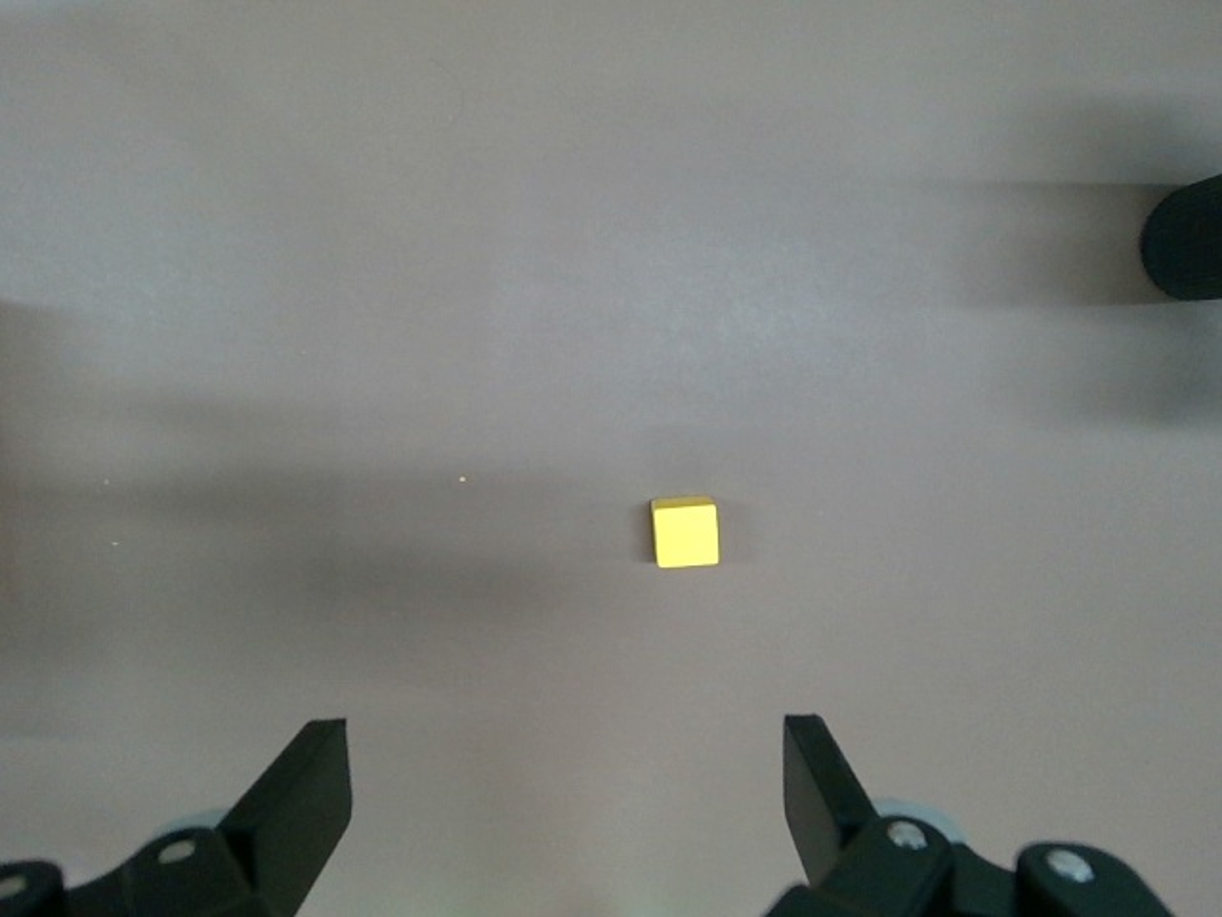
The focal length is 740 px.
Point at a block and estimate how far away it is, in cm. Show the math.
Position in the image: (686, 533)
Edge pixels: (683, 498), (688, 567)
Apparent span = √((688 − 683)² + (567 − 498)²) = 69 px
True span ≈ 5.6 cm
Depth = focal length × true span ÷ apparent span = 740 × 5.6 ÷ 69 = 60.1 cm
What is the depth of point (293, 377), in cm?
63.1
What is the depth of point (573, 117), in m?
0.604
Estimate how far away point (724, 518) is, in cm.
64.3
